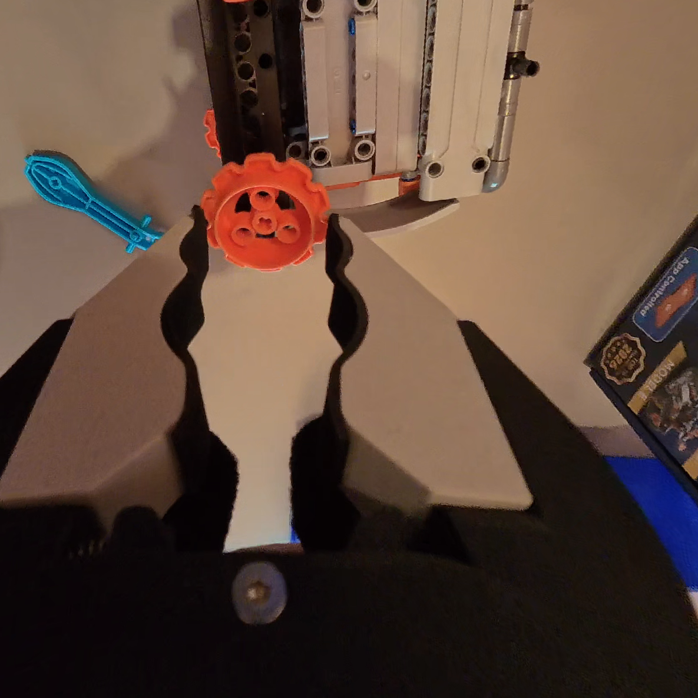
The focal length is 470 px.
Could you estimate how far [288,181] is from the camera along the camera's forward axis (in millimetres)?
134

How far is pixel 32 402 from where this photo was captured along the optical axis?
0.228 ft

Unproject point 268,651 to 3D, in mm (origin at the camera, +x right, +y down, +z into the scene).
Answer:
(-9, 28, 50)

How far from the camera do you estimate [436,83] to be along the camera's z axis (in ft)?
0.495

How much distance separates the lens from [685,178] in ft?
0.935

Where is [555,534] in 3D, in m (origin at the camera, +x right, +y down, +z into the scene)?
(0.024, 0.022, 0.069)

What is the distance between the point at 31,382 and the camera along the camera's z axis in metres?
0.072

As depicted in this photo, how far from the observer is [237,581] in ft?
0.179

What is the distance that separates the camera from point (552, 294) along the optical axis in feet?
1.068

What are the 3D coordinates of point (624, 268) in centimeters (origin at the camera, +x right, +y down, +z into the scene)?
(16.1, -5.4, 31.8)

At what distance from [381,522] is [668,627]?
0.100 ft

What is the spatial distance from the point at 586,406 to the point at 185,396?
0.367 m

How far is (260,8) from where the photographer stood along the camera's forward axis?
0.135m

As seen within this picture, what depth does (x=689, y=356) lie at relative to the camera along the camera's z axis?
0.961ft
